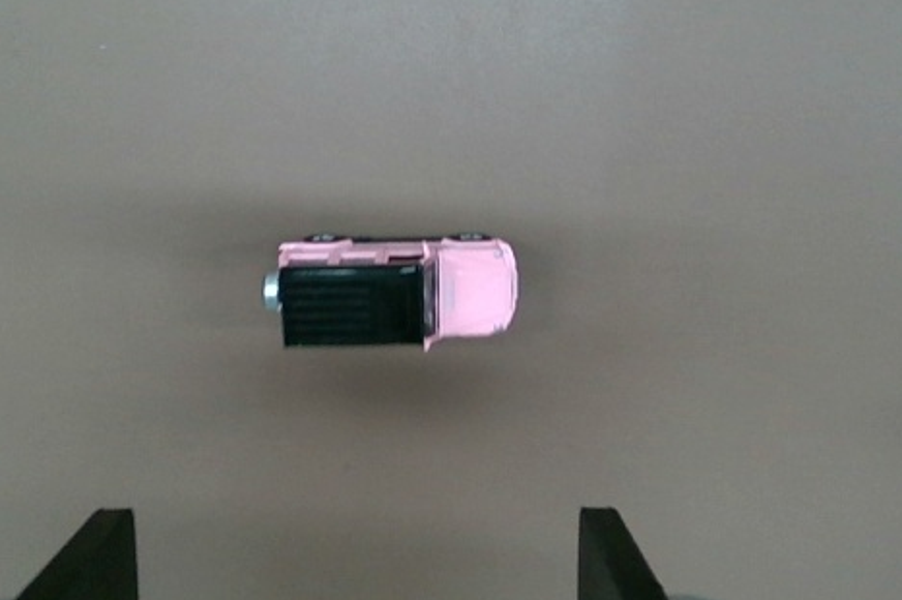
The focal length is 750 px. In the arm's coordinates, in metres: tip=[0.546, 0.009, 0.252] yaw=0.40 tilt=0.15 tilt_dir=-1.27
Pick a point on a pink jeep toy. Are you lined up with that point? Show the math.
Pink jeep toy: at (337, 291)
Going straight down, the gripper lands at: (392, 256)
Offset right in the picture ≈ -0.026 m
Offset up in the picture ≈ -0.014 m
Picture right, in the arm's axes = (cos(yaw), sin(yaw)) = (cos(0.40), sin(0.40)) = (0.921, 0.389)
Picture up, in the arm's axes = (-sin(yaw), cos(yaw)) = (-0.389, 0.921)
Move = offset right * picture right + offset up * picture up = -0.026 * (0.921, 0.389) + (-0.014) * (-0.389, 0.921) = (-0.018, -0.023) m
Target = tip + move = (0.546, 0.009) + (-0.018, -0.023) = (0.528, -0.014) m
Distance to move = sqrt((-0.018)^2 + (-0.023)^2) = 0.029 m
Lined up (within 0.02 m)? 0.029 >= 0.02, so no
